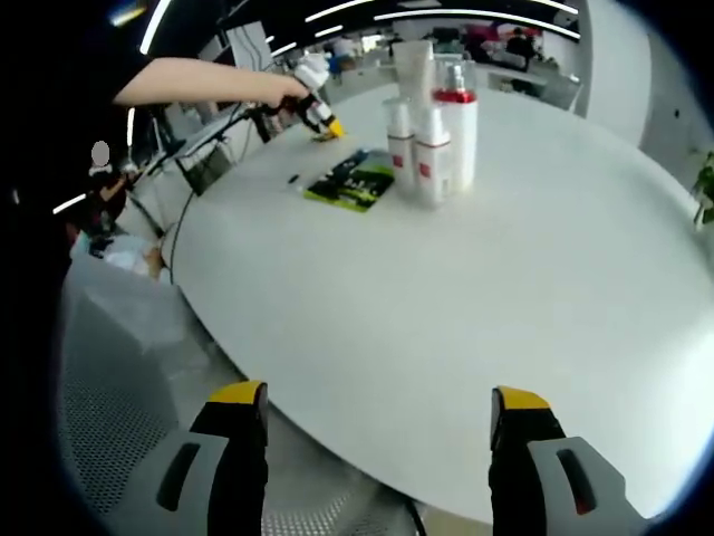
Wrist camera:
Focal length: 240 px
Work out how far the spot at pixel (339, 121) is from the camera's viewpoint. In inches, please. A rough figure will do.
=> about 21 inches
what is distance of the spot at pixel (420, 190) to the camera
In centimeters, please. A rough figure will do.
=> about 24 centimeters
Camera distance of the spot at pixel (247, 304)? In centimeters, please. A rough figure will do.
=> about 23 centimeters
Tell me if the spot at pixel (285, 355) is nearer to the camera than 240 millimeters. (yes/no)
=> yes
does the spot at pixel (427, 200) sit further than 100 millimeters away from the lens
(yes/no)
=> yes
